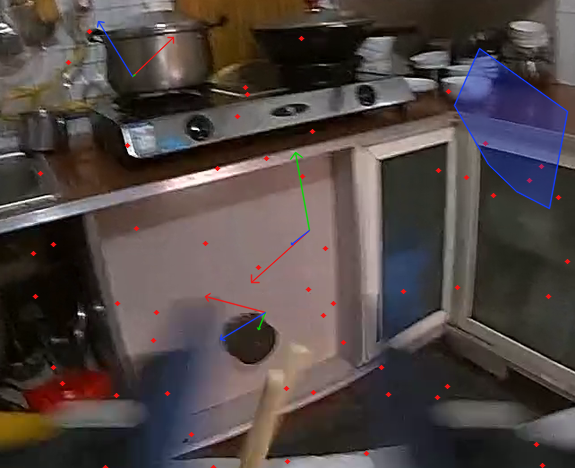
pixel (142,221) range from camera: 1.02 m
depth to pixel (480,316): 1.52 m
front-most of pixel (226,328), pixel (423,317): pixel (226,328)
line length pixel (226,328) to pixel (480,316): 0.75 m
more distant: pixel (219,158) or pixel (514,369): pixel (514,369)
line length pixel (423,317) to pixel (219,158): 0.79 m
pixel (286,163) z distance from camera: 1.18 m
